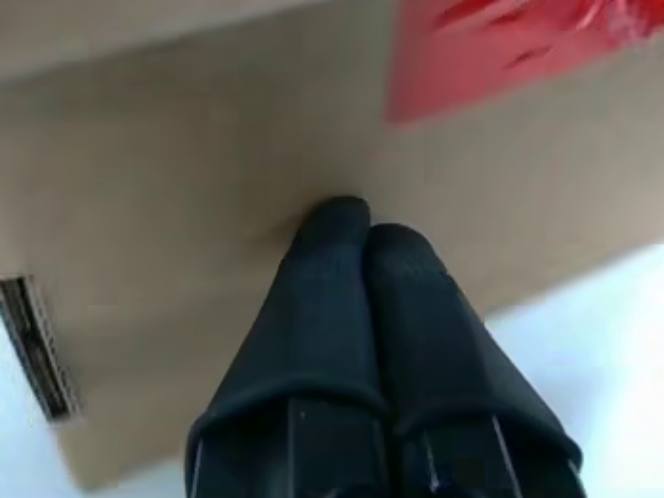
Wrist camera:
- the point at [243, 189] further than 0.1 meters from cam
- no
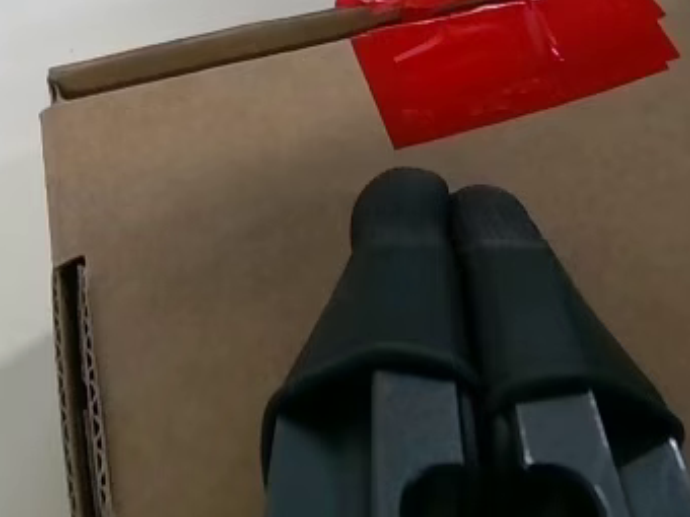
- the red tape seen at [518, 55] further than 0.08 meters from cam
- yes
